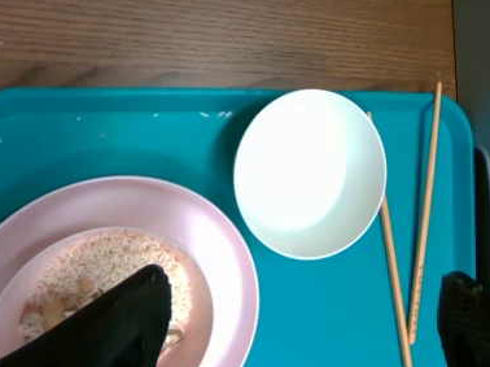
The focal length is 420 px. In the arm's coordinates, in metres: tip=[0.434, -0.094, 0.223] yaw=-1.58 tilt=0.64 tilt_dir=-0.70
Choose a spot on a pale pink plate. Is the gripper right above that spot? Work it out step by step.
Pale pink plate: at (118, 201)
Going straight down, the gripper lands at: (171, 193)
Gap right in the image ≈ -0.033 m
Gap up in the image ≈ -0.005 m
Image right, in the arm's axes = (cos(yaw), sin(yaw)) = (cos(-1.58), sin(-1.58)) = (-0.009, -1.000)
Image up, in the arm's axes = (-sin(yaw), cos(yaw)) = (1.000, -0.009)
Move = gap right × image right + gap up × image up = -0.033 × (-0.009, -1.000) + (-0.005) × (1.000, -0.009) = (-0.005, 0.033) m
New position = tip + move = (0.434, -0.094) + (-0.005, 0.033) = (0.429, -0.061) m
Distance to move = √((-0.005)² + 0.033²) = 0.033 m
Lined up (within 0.02 m)? 0.033 ≥ 0.02, so no
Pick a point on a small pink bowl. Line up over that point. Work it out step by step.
Small pink bowl: at (191, 352)
Going straight down, the gripper lands at: (171, 193)
Gap right in the image ≈ 0.012 m
Gap up in the image ≈ -0.103 m
Image right, in the arm's axes = (cos(yaw), sin(yaw)) = (cos(-1.58), sin(-1.58)) = (-0.009, -1.000)
Image up, in the arm's axes = (-sin(yaw), cos(yaw)) = (1.000, -0.009)
Move = gap right × image right + gap up × image up = 0.012 × (-0.009, -1.000) + (-0.103) × (1.000, -0.009) = (-0.103, -0.011) m
New position = tip + move = (0.434, -0.094) + (-0.103, -0.011) = (0.331, -0.105) m
Distance to move = √((-0.103)² + (-0.011)²) = 0.104 m
Already lined up (within 0.02 m)? 0.104 ≥ 0.02, so no
